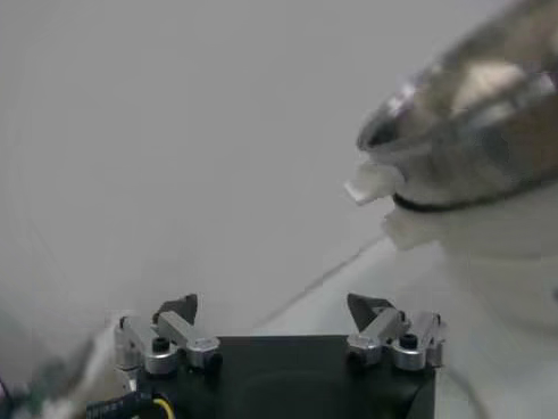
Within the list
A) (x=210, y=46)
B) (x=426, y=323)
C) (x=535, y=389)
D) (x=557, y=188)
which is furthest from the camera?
(x=210, y=46)

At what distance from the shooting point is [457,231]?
0.32 m

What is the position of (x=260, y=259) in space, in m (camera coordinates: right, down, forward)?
(-0.037, 0.095, 0.719)

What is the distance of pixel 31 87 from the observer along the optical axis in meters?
0.63

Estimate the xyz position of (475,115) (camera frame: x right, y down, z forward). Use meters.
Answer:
(0.126, -0.060, 0.248)

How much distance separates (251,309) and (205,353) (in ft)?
1.98

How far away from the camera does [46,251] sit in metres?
0.69

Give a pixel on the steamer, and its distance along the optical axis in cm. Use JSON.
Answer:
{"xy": [499, 125], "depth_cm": 24.5}

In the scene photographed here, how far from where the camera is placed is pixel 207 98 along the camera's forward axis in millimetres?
653

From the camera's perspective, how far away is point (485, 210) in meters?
0.28

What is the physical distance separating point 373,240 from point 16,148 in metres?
0.69

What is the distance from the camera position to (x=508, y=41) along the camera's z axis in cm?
43.7

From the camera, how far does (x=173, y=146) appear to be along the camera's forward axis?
66.7 cm

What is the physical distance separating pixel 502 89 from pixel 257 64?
1.573ft

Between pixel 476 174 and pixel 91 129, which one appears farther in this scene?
pixel 91 129

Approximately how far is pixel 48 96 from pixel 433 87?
24.64 inches

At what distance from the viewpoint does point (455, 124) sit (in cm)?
25.8

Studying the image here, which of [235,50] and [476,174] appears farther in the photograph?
[235,50]
